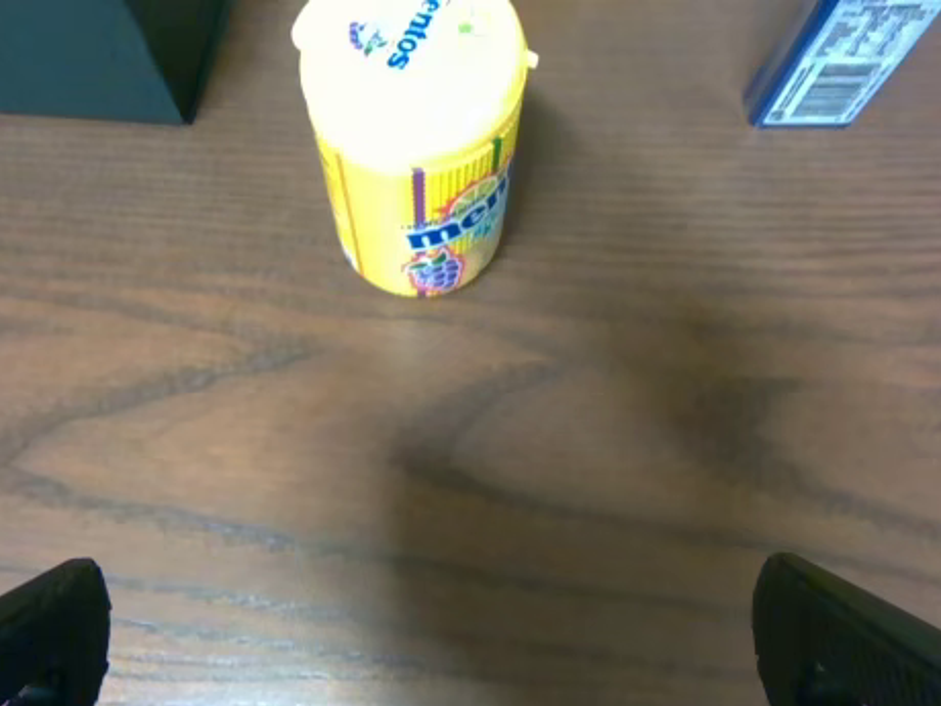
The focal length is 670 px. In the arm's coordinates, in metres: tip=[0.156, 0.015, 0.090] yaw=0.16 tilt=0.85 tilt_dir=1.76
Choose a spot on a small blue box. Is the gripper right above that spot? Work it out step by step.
Small blue box: pixel (827, 70)
Where the gripper would land: (430, 636)
Error right in the picture ≈ 0.136 m
Error up in the picture ≈ 0.179 m
Picture right, in the arm's axes = (cos(yaw), sin(yaw)) = (cos(0.16), sin(0.16)) = (0.987, 0.159)
Picture up, in the arm's axes = (-sin(yaw), cos(yaw)) = (-0.159, 0.987)
Move = error right * picture right + error up * picture up = 0.136 * (0.987, 0.159) + 0.179 * (-0.159, 0.987) = (0.106, 0.198) m
Target = tip + move = (0.156, 0.015) + (0.106, 0.198) = (0.262, 0.213) m
Length of the move = sqrt(0.106^2 + 0.198^2) = 0.225 m
Lined up (within 0.02 m)? 0.225 >= 0.02, so no
